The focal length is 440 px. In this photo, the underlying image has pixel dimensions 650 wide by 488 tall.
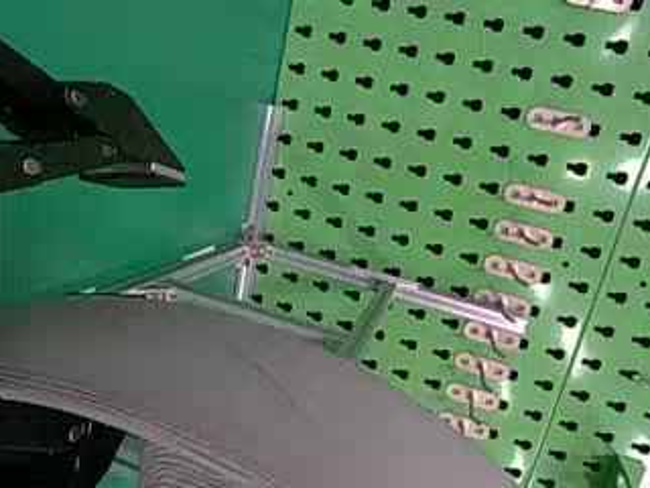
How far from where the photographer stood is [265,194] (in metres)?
0.66

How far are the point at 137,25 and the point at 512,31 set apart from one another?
429mm

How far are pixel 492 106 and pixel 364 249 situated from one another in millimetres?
259

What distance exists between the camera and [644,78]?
19.55 inches

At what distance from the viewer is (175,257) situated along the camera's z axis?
529mm

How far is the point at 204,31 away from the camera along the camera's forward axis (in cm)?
46.0

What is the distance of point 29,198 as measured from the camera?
33.1 centimetres

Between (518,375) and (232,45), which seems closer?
(232,45)

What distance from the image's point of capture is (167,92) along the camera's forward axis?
0.43 metres

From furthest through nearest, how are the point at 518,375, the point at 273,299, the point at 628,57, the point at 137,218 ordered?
1. the point at 273,299
2. the point at 518,375
3. the point at 628,57
4. the point at 137,218

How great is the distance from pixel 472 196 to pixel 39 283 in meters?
0.49

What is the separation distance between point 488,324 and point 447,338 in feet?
0.22

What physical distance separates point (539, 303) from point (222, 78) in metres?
0.50

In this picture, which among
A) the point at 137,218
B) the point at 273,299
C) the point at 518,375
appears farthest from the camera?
the point at 273,299

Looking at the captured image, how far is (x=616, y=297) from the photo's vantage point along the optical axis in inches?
21.73

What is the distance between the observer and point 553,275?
566mm

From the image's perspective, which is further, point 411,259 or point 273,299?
point 273,299

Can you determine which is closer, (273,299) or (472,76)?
(472,76)

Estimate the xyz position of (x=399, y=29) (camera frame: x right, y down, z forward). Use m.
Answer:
(0.099, -0.283, 0.572)

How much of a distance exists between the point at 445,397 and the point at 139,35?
1.924 feet

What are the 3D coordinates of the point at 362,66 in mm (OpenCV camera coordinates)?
(52, -241, 594)

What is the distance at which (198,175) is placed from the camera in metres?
0.52

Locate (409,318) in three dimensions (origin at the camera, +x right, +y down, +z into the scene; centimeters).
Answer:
(12.5, 10.9, 63.6)
